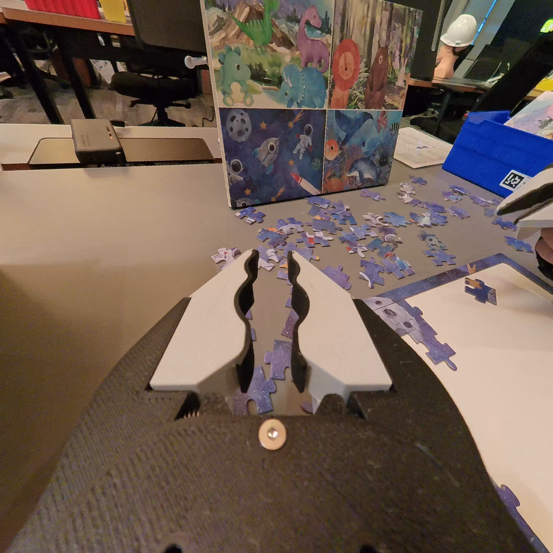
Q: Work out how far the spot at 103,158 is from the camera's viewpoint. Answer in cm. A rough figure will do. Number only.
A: 34
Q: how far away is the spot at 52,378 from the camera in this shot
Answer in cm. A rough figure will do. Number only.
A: 15
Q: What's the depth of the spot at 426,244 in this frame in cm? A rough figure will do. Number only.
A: 31
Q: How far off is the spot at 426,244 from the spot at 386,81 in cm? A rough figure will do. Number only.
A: 24
